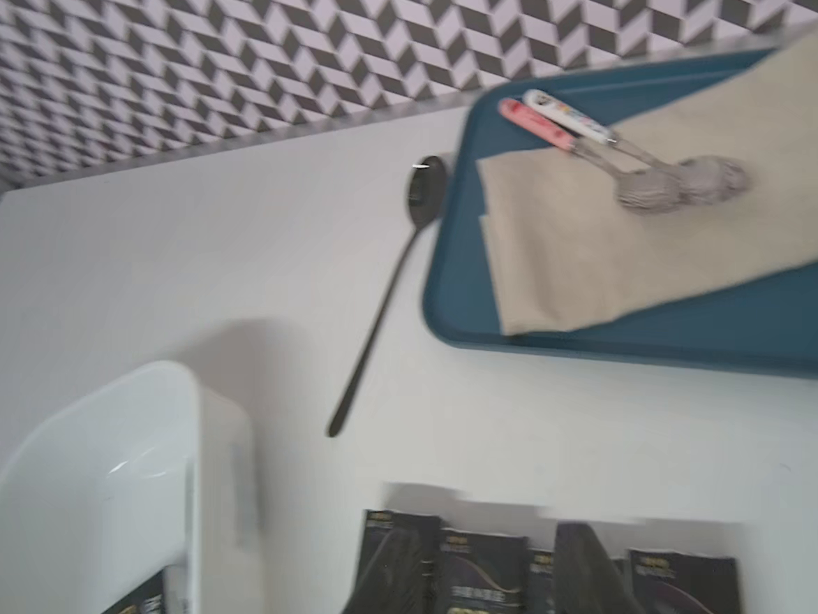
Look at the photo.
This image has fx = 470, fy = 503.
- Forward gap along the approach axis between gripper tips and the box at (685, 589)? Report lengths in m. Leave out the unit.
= 0.060
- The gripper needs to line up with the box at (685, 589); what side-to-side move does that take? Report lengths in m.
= right: 0.098
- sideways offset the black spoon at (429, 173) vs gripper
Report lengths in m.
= left: 0.015
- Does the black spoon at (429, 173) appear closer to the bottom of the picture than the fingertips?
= no
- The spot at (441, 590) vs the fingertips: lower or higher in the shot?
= lower
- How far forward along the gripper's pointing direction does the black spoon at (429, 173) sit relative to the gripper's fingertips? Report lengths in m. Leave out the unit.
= 0.292
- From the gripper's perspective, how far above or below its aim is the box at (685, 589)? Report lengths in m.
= down: 0.114
